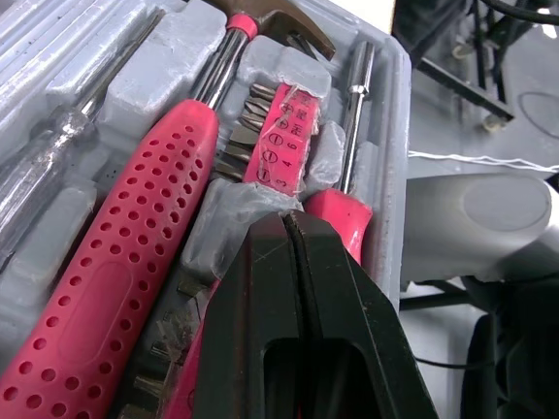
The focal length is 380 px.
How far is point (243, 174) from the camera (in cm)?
11.6
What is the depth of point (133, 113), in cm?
11.2
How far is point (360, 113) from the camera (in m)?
0.155
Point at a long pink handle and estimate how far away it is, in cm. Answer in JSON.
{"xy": [59, 383], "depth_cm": 7.3}
